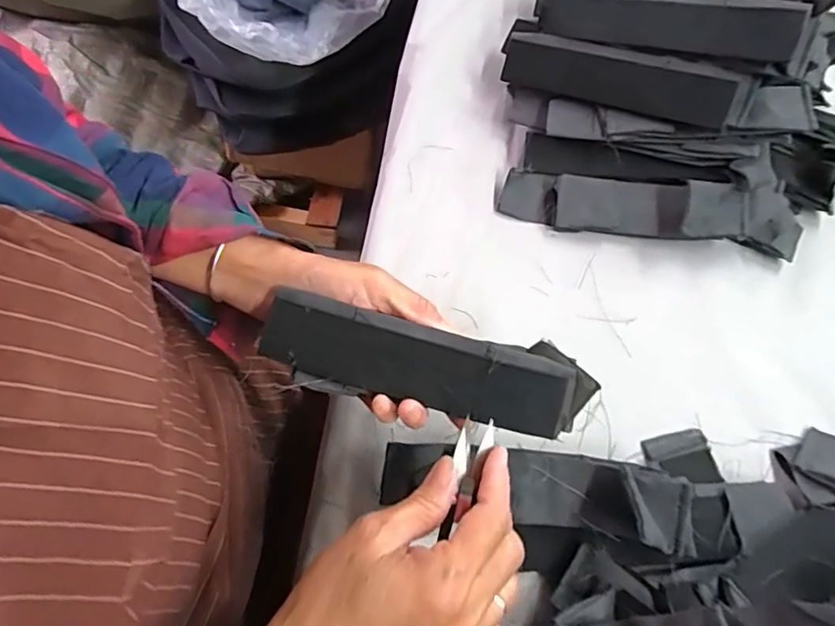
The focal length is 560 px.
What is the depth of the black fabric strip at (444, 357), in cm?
32.9
